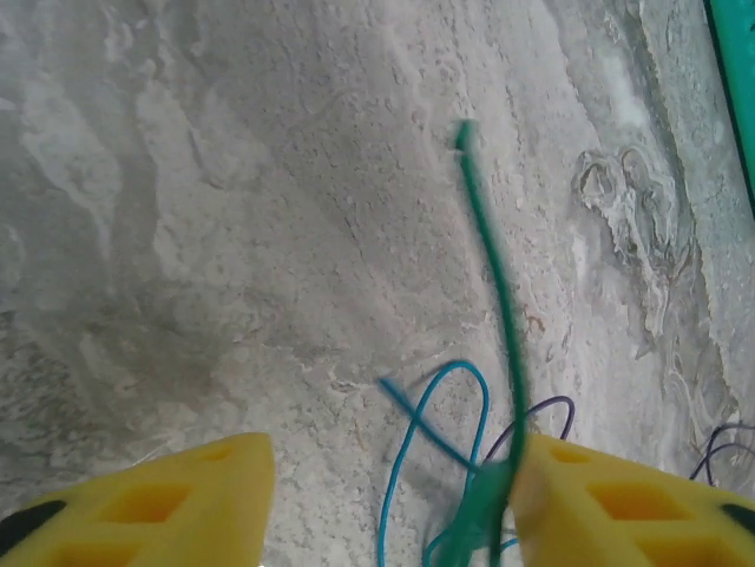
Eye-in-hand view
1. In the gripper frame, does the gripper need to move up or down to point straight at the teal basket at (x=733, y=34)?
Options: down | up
up
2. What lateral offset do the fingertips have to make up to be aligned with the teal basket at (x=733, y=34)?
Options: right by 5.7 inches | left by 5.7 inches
right by 5.7 inches
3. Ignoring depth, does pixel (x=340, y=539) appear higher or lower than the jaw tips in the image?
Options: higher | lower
lower
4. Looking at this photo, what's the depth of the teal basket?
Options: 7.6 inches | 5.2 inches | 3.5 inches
7.6 inches
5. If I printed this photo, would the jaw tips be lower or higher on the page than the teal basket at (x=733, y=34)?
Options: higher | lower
lower
